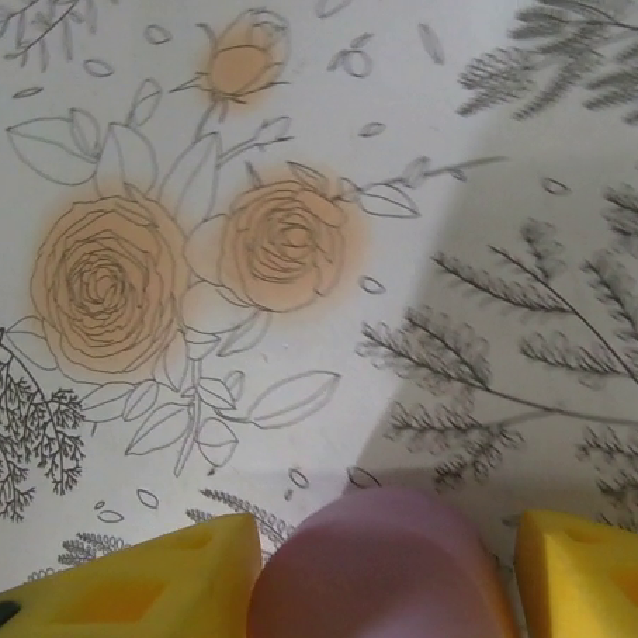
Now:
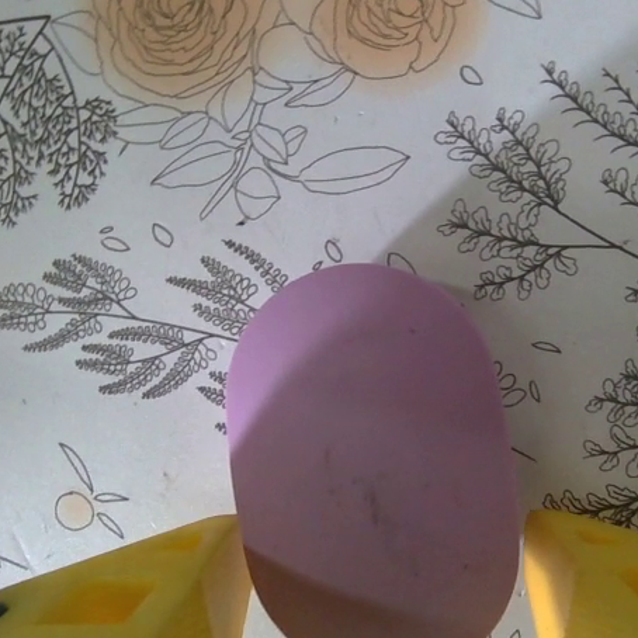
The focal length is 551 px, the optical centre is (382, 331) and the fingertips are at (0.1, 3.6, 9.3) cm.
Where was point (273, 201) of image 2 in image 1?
[233, 445]
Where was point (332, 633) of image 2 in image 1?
out of view
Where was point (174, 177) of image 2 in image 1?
[143, 444]
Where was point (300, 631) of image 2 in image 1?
out of view
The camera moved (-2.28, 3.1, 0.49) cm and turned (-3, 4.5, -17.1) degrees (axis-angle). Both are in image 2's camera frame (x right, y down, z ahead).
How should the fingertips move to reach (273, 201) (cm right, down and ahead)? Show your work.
In image 1: (233, 445)
Lens distortion: small
Without the rotation = (233, 445) rotated by (3, -4.5, 17.1) degrees = (164, 362)
Disparity in y = 362 − 201 = 161 px
Pixels from centre = 362 − 331 = 31 px
Depth = (focal length × move down − pixels from centre × move ahead) / disparity = (551 × 3.1 − 31 × 0.49) / 161 = (1708.1 − 15.19) / 161 = 1692.91 / 161 = 10.5 cm
Right of the camera = (x − centre x) × depth / focal length = (273 − 382) × 10.5 / 551 = -2.1 cm
Down from the camera = (y − centre y) × depth / focal length = (201 − 331) × 10.5 / 551 = -2.5 cm
From the fingertips = (right, down, depth) − fingertips = (-2.1, -2.5, 10.5) − (0.1, 3.6, 9.3) = (-2.2, -6.1, 1.2) cm
Between the fingers? no
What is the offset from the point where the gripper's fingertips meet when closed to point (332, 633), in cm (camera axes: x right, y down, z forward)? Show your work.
In image 1: out of view, so can't triangulate
Estimated depth ≈ 8.3 cm
Right of the camera = (x − centre x) × depth / focal length = (332 − 382) × 8.3 / 551 = -0.8 cm
Down from the camera = (y − centre y) × depth / focal length = (633 − 331) × 8.3 / 551 = 4.5 cm
From the fingertips = (right, down, depth) − fingertips = (-0.8, 4.5, 8.3) − (0.1, 3.6, 9.3) = (-0.9, 0.9, -1.0) cm
Between the fingers? yes
